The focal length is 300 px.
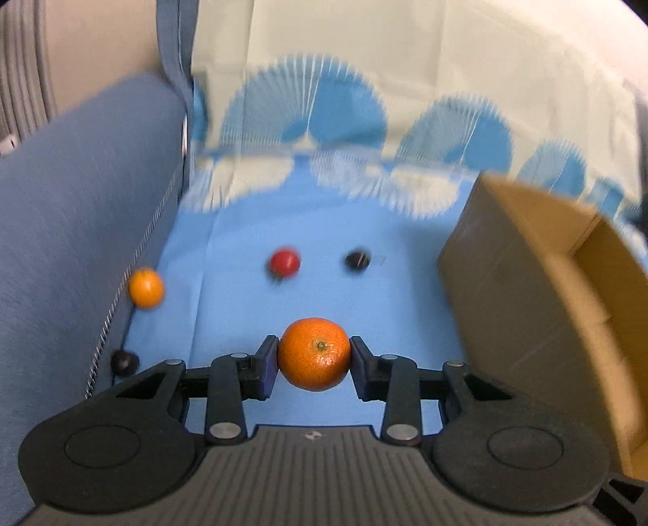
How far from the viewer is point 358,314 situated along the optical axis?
1.008 feet

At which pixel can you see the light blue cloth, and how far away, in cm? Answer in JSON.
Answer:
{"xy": [243, 251], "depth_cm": 34.1}

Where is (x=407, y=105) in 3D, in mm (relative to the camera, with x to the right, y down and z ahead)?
(157, -285, 447)

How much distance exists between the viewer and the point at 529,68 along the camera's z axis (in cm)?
39.5

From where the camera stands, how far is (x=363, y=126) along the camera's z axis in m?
0.466

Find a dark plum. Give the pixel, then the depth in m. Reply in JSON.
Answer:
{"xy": [124, 363], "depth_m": 0.223}

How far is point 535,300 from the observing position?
7.82 inches

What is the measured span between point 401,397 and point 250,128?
0.475 meters

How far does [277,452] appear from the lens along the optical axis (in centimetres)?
5.4

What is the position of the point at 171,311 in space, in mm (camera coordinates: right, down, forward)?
(-149, 42, 284)

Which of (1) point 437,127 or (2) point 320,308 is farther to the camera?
(1) point 437,127

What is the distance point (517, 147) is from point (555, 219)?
0.910ft

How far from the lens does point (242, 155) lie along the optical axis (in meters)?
0.475

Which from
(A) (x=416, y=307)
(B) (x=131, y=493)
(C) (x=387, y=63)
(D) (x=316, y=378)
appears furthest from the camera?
(C) (x=387, y=63)

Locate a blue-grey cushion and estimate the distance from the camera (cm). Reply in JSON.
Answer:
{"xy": [81, 202], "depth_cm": 18.5}

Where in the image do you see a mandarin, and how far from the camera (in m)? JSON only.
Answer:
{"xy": [314, 359], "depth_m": 0.134}

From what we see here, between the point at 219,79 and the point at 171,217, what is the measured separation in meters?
0.231

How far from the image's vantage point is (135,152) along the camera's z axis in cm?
26.7

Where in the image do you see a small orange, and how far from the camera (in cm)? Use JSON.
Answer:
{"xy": [146, 287], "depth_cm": 26.9}

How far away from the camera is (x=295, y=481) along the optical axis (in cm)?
4.6

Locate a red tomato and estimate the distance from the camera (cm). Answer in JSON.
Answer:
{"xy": [284, 263], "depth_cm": 31.3}

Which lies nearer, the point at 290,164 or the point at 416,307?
the point at 416,307

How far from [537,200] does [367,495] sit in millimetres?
402
